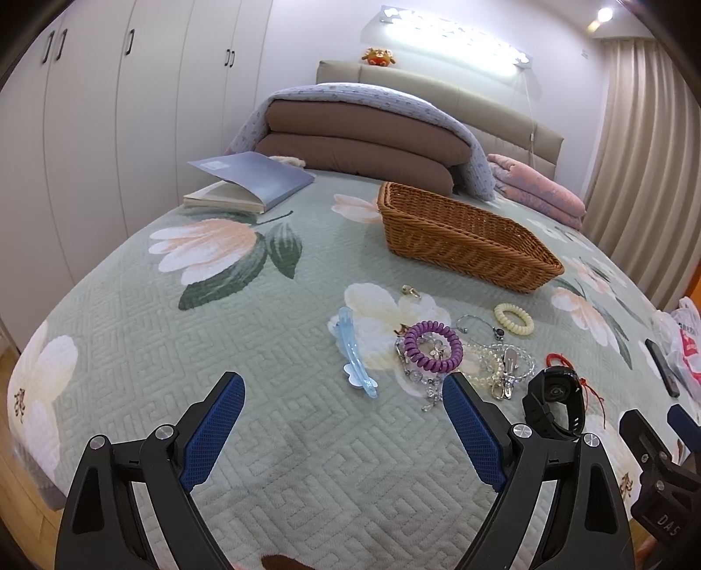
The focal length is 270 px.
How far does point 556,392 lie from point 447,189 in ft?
2.291

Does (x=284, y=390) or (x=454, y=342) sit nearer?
(x=284, y=390)

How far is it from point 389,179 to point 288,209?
426 millimetres

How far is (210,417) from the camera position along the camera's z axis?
0.077 metres

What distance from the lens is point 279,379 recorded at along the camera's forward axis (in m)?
0.178

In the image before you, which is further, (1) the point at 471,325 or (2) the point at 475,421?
(1) the point at 471,325

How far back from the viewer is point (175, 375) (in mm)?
159

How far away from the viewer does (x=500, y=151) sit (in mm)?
1440

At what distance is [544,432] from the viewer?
0.484 feet

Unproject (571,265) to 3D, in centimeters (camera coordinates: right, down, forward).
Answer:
(60.2, -9.4, 52.8)

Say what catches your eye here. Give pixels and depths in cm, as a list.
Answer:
- translucent blue hair clip (356,358): 19.5 cm

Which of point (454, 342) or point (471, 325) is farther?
point (471, 325)

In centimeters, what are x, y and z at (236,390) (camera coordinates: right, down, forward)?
(-4.6, 3.8, 10.3)

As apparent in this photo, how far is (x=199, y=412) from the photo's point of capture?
7.8cm

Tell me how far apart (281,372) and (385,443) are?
8.5cm

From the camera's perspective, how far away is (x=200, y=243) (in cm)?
30.1

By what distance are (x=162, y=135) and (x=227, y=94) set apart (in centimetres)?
63.2

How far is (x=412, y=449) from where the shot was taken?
0.488 ft
